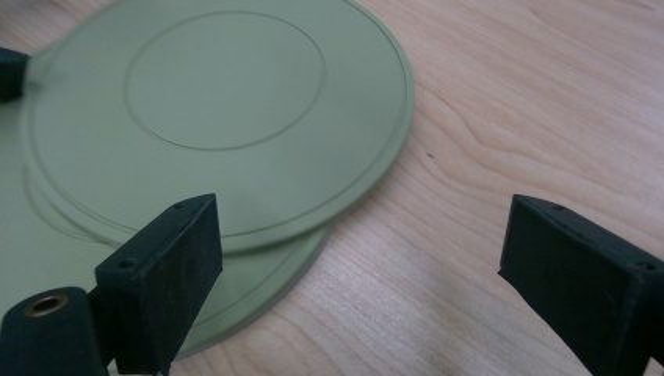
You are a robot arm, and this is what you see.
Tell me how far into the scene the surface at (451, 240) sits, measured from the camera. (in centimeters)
approx. 12.9 centimeters
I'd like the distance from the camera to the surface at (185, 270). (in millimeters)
approx. 72 millimeters
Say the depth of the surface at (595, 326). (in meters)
approx. 0.064 meters
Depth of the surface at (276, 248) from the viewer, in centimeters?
approx. 11.7 centimeters
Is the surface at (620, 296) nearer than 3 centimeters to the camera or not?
no
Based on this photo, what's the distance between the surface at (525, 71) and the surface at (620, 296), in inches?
approx. 5.9 inches
